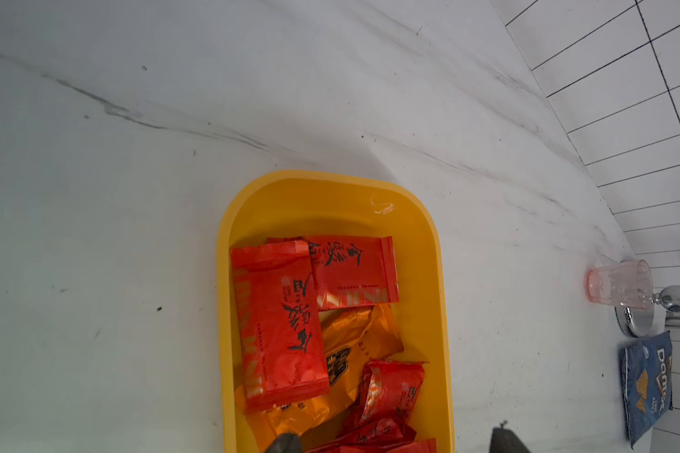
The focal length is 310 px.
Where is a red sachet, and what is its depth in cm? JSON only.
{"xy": [285, 367], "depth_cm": 20.8}
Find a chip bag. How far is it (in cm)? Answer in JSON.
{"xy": [360, 334], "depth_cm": 25.6}
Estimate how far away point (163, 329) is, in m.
0.20
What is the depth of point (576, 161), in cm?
57.0
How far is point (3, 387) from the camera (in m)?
0.16
